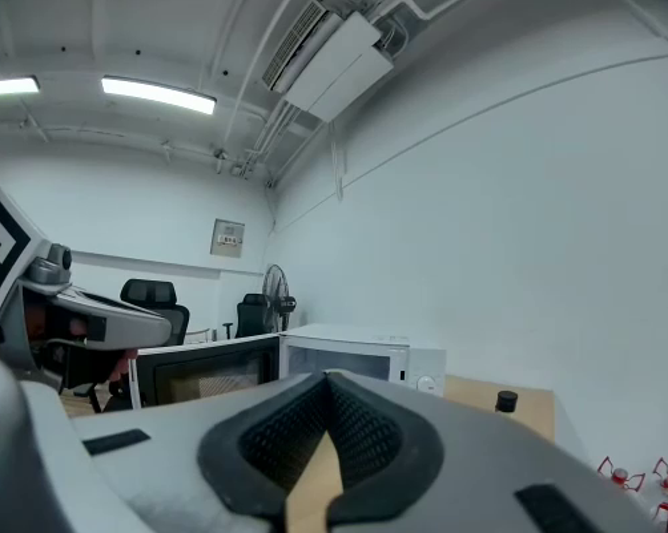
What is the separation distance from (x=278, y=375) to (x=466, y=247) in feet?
3.192

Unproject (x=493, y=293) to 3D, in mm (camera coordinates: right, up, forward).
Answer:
(711, -117, 758)

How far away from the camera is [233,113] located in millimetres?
1697

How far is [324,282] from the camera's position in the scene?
1.805 metres

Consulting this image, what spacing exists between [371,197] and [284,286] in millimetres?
1012

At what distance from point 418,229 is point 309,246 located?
1.254 meters

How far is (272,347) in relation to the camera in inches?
18.79

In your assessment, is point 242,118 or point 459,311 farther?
point 242,118

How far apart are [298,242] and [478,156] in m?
1.908

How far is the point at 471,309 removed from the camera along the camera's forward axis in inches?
32.51

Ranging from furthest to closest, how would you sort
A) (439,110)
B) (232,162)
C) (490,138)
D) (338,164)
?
(232,162) > (338,164) > (439,110) > (490,138)

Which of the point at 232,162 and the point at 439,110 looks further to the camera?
the point at 232,162

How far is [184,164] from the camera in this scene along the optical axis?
7.739 feet

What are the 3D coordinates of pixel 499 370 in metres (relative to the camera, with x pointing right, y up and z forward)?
(0.719, -0.447, 0.664)

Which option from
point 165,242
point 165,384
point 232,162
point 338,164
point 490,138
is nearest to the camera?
point 165,384

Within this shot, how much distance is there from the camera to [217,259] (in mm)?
2608

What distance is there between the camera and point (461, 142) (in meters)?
0.930

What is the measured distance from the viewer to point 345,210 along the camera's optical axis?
170.8 centimetres

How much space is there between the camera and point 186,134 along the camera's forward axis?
2067mm

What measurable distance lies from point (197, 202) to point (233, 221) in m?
0.590

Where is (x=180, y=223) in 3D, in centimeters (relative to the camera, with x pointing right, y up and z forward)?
(-210.4, 59.2, 232.7)

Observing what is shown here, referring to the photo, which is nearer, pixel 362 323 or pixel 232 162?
pixel 362 323

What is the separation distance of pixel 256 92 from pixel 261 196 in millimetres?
1584
